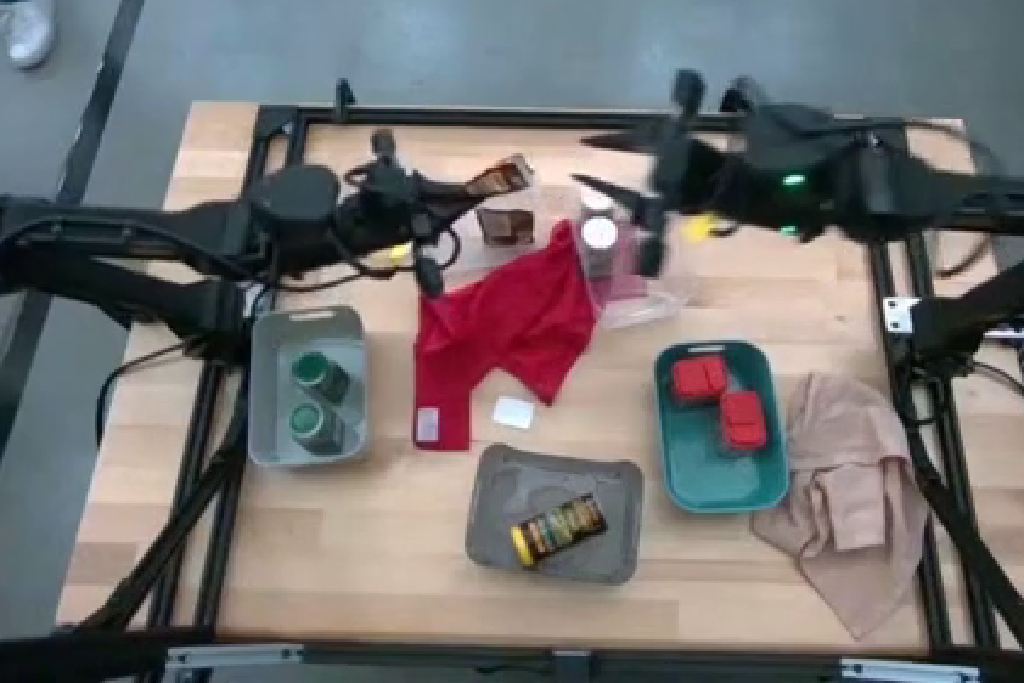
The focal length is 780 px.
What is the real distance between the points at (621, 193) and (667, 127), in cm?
6.9
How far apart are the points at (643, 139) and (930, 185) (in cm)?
23.5
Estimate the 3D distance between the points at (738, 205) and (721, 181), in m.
0.02
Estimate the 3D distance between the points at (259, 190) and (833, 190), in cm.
48.0
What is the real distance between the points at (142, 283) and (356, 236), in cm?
29.2
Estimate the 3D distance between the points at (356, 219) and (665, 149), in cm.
32.2
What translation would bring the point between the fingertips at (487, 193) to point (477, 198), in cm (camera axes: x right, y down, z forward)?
-0.9, 0.6, -1.1
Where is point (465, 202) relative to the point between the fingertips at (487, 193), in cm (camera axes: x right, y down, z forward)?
-2.1, 1.1, -1.8
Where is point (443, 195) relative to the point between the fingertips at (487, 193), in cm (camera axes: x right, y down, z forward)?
-4.3, 0.4, -2.4
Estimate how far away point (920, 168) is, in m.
0.63
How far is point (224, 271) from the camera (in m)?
0.73
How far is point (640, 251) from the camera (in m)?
0.65
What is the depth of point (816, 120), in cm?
56.5
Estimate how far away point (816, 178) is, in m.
0.58
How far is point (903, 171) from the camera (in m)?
0.62
